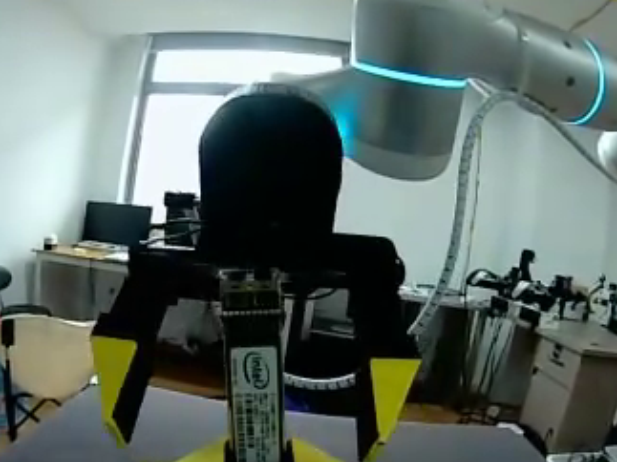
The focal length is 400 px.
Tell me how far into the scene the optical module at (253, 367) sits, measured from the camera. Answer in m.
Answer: 0.10 m
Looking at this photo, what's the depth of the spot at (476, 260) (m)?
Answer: 2.90 m
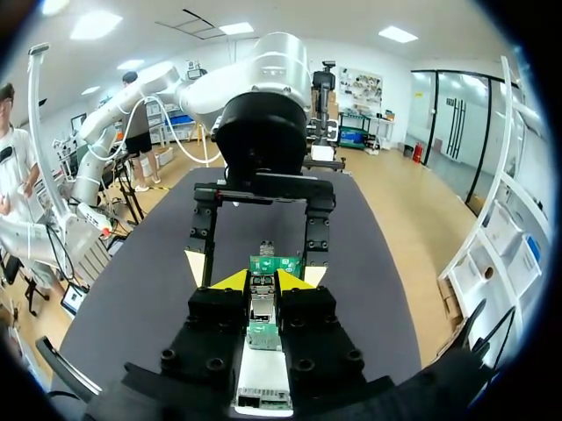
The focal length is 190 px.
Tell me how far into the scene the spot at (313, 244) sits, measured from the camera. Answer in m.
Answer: 0.15 m
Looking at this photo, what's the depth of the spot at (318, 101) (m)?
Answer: 1.77 m
